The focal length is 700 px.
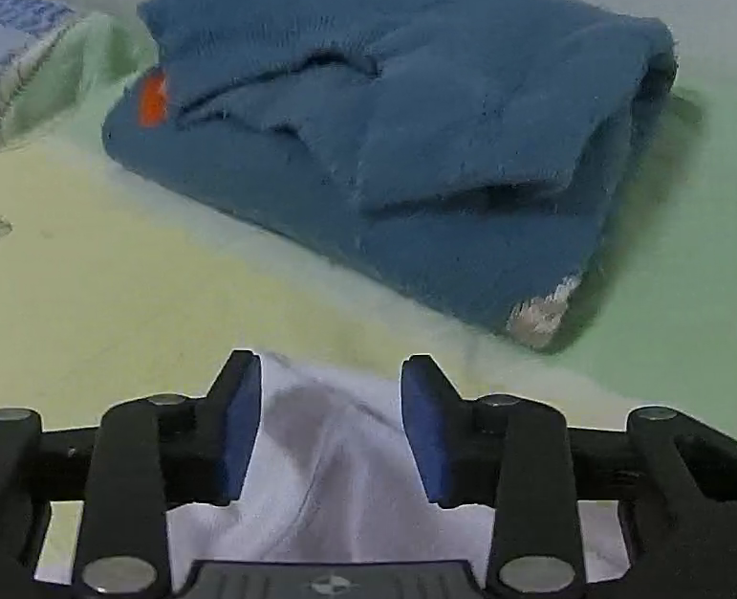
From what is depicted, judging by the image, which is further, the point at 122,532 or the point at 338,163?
the point at 338,163

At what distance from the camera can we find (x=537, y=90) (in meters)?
0.237

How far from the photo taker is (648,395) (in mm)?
218

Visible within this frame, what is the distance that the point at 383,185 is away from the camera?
233 millimetres

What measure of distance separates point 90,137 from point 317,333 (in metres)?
0.195

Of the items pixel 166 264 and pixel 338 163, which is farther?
pixel 166 264

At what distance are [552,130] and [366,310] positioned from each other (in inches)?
3.54

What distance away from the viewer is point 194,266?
274 millimetres

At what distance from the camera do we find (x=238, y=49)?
29.2 cm

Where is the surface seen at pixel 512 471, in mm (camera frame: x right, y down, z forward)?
(17, 20, 81)

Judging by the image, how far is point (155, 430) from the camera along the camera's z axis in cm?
8.9

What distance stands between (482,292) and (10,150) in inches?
10.85

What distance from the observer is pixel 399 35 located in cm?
27.4

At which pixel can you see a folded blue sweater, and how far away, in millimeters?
[404,119], 237 millimeters

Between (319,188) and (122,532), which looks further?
(319,188)

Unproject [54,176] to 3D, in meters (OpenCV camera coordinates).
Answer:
(-0.157, -0.058, 0.327)

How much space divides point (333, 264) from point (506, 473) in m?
0.196

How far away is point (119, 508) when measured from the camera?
70 mm
